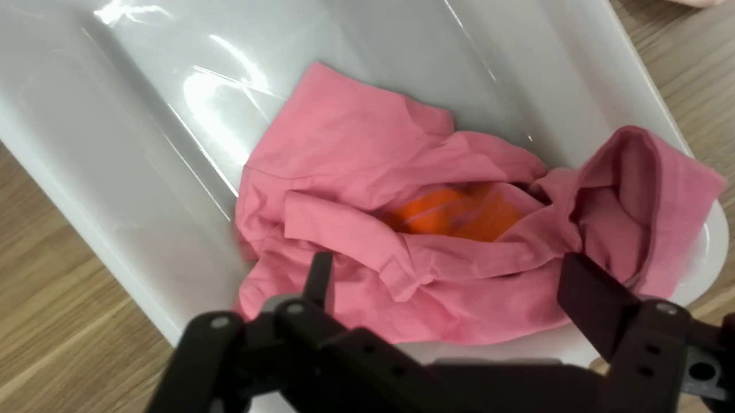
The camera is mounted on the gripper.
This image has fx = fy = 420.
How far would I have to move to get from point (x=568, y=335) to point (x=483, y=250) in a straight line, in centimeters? Estimated: 7 centimeters.
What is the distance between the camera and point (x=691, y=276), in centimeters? The depth is 22 centimeters.
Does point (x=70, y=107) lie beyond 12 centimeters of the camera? Yes
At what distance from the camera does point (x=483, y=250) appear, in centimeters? 21 centimeters or so.
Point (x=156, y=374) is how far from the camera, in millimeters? About 331 millimeters from the camera.
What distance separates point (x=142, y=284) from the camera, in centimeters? It's 23 centimeters away.
